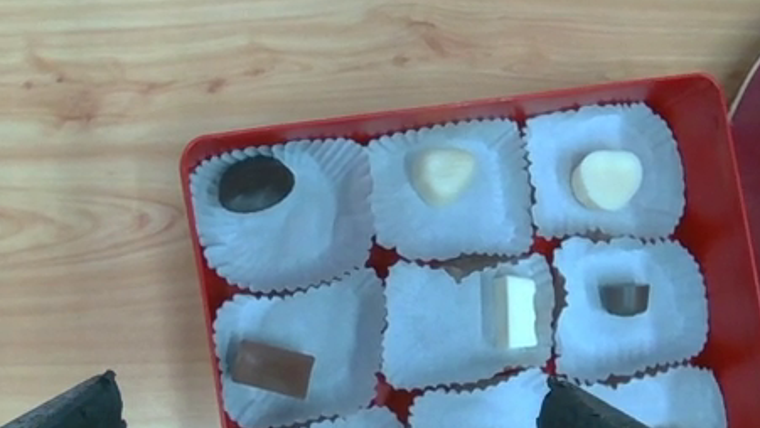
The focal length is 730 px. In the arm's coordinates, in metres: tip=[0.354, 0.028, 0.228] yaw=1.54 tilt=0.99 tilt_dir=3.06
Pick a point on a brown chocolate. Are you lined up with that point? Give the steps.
Brown chocolate: at (272, 368)
Spot straight below the gripper: (296, 384)
Offset right in the picture ~ -0.012 m
Offset up in the picture ~ 0.008 m
Picture right, in the arm's axes = (cos(yaw), sin(yaw)) = (cos(1.54), sin(1.54)) = (0.031, 1.000)
Picture up, in the arm's axes = (-sin(yaw), cos(yaw)) = (-1.000, 0.031)
Move = offset right * picture right + offset up * picture up = -0.012 * (0.031, 1.000) + 0.008 * (-1.000, 0.031) = (-0.008, -0.012) m
Target = tip + move = (0.354, 0.028) + (-0.008, -0.012) = (0.346, 0.016) m
Distance to move = sqrt((-0.008)**2 + (-0.012)**2) = 0.014 m
Lined up (within 0.02 m)? 0.014 < 0.02, so yes
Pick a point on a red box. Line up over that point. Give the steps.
Red box: at (683, 96)
Spot straight below the gripper: (296, 384)
Offset right in the picture ~ 0.185 m
Offset up in the picture ~ 0.142 m
Picture right, in the arm's axes = (cos(yaw), sin(yaw)) = (cos(1.54), sin(1.54)) = (0.031, 1.000)
Picture up, in the arm's axes = (-sin(yaw), cos(yaw)) = (-1.000, 0.031)
Move = offset right * picture right + offset up * picture up = 0.185 * (0.031, 1.000) + 0.142 * (-1.000, 0.031) = (-0.136, 0.189) m
Target = tip + move = (0.354, 0.028) + (-0.136, 0.189) = (0.218, 0.217) m
Distance to move = sqrt((-0.136)**2 + 0.189**2) = 0.233 m
Lined up before the move (within 0.02 m)? 0.233 >= 0.02, so no
